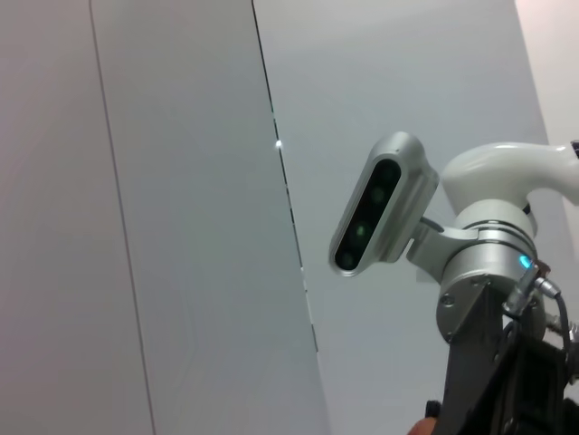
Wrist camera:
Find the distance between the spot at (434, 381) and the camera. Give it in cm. 86.9 cm
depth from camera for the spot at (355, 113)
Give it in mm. 922 mm
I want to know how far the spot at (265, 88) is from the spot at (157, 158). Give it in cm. 37.2 cm
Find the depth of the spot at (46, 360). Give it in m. 0.476 m
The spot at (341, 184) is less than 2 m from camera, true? yes
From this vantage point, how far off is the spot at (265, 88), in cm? 98.4 cm
